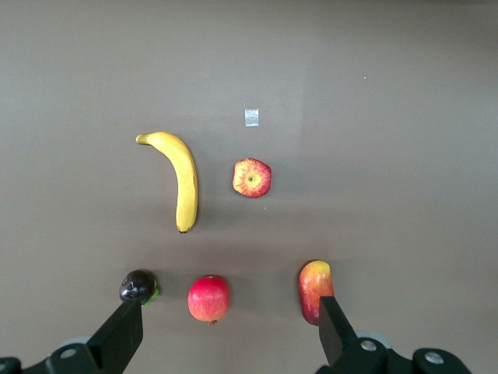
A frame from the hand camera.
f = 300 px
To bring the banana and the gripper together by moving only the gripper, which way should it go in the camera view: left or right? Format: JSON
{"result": "left"}
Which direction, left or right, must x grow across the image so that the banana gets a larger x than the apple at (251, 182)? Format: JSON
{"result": "left"}
